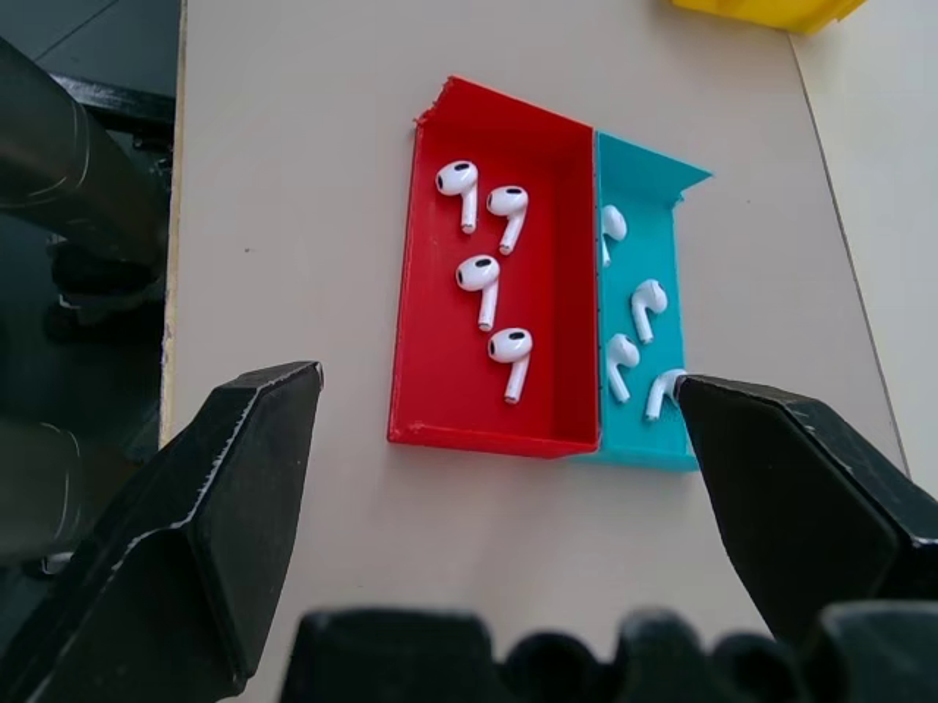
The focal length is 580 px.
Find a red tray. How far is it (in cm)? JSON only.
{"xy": [447, 391], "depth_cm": 23.3}
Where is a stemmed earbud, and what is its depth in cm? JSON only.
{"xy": [509, 198], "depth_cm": 25.7}
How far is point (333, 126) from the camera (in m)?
0.248
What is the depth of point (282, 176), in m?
0.233
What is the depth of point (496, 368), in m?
0.244
